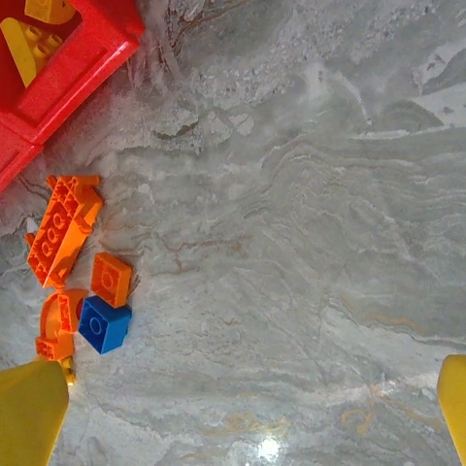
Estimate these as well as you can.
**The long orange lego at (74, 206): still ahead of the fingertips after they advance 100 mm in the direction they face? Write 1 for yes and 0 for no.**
1

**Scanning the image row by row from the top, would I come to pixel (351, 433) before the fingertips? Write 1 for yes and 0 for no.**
0

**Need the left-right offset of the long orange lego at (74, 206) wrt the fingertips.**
left by 130 mm

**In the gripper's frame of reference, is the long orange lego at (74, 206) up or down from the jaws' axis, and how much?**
down by 30 mm

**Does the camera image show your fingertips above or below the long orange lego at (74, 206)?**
below

